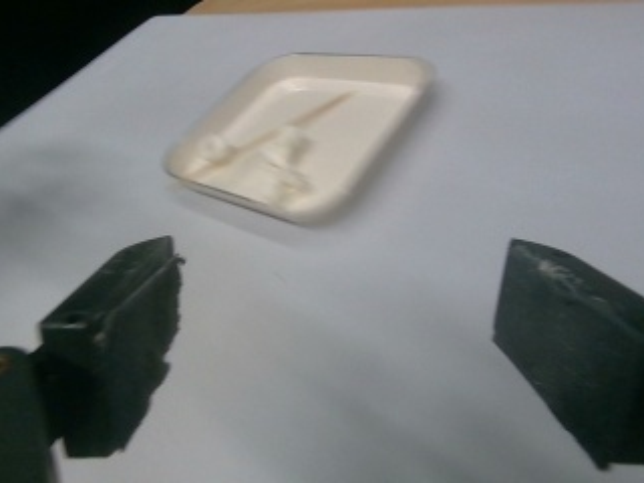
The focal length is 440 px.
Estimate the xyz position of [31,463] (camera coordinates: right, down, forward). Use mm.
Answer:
(-31, 24, 44)

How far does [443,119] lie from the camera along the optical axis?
275 millimetres

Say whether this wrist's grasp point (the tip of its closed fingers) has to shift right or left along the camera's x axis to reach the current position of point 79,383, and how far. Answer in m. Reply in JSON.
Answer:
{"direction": "left", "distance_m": 0.038}

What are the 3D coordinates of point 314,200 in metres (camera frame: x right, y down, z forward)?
(-0.005, -0.024, 0.256)

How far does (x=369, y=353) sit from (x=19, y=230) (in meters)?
0.301

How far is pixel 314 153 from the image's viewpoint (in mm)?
285

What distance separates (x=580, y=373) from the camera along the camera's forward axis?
0.074m

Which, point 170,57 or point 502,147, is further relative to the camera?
point 170,57

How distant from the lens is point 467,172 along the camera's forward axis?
24.1 centimetres

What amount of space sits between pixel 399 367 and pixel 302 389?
4.1 cm

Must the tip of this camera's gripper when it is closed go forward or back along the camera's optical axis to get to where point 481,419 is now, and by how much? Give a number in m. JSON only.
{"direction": "forward", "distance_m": 0.048}

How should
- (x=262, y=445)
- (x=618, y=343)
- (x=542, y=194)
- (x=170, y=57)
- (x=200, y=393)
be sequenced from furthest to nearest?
(x=170, y=57)
(x=542, y=194)
(x=200, y=393)
(x=262, y=445)
(x=618, y=343)

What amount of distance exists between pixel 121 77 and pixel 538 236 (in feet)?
1.524

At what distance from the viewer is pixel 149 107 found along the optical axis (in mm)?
407

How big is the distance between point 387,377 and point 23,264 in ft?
0.891

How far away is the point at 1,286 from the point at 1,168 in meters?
0.192

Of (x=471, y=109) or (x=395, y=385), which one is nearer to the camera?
(x=395, y=385)

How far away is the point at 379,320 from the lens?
0.197 meters

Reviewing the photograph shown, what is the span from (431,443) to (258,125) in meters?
0.248

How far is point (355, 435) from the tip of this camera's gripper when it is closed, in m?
0.088

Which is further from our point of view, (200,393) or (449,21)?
(449,21)

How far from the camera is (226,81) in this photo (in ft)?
1.301

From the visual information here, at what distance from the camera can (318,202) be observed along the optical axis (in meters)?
0.254

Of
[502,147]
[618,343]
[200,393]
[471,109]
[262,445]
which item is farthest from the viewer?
[471,109]

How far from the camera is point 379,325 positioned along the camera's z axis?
0.196m

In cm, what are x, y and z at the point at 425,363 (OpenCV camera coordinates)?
(4.1, 4.9, 17.9)

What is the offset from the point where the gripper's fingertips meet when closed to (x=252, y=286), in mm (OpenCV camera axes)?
(-38, 17, 117)
